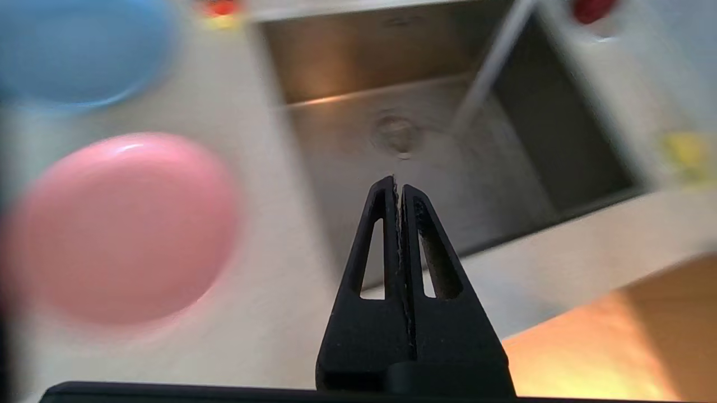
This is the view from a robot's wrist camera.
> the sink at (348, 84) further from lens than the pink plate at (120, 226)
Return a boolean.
true
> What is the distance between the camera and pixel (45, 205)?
around 34.1 cm
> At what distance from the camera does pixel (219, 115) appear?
around 43.9 cm
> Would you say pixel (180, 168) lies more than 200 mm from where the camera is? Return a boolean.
true
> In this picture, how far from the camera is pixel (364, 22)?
around 56.7 cm
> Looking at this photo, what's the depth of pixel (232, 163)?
around 42.0 cm
